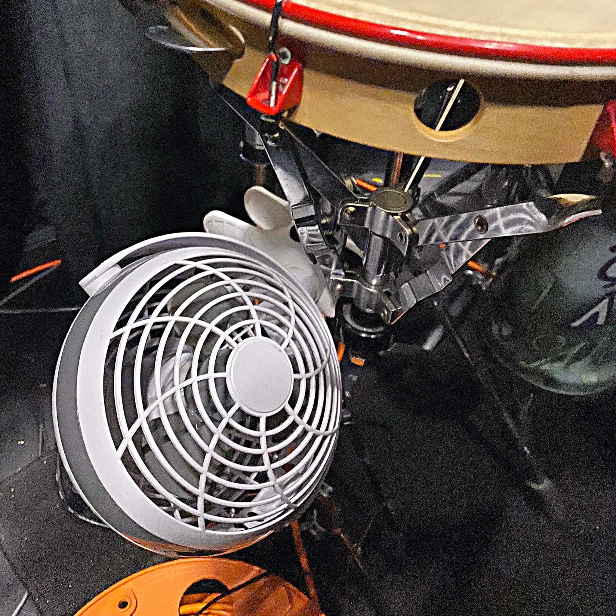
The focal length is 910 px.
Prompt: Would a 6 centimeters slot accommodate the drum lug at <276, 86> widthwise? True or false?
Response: true

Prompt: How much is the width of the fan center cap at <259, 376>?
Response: The fan center cap at <259, 376> measures 4.6 centimeters across.

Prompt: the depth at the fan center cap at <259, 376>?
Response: The fan center cap at <259, 376> appears at a camera distance of 53.5 centimeters.

